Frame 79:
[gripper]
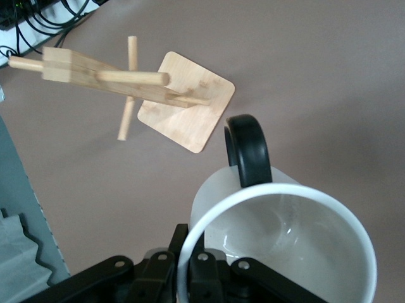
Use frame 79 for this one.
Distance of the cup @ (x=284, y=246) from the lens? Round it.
I'd say 18 centimeters.

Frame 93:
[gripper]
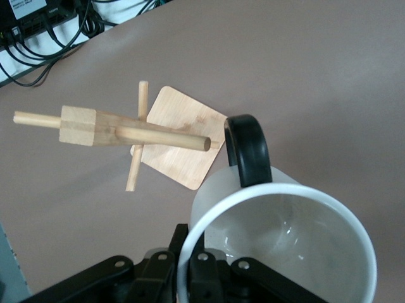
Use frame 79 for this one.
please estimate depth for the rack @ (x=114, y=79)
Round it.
I'd say 20 centimeters.

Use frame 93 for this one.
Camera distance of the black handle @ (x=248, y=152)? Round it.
The camera is 12 centimeters from the black handle @ (x=248, y=152).

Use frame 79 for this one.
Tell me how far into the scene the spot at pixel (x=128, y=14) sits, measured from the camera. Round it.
Its depth is about 52 centimeters.

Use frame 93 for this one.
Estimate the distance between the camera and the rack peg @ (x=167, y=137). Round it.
17 centimeters from the camera.

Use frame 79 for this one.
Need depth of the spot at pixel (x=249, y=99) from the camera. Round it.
About 49 centimeters from the camera.

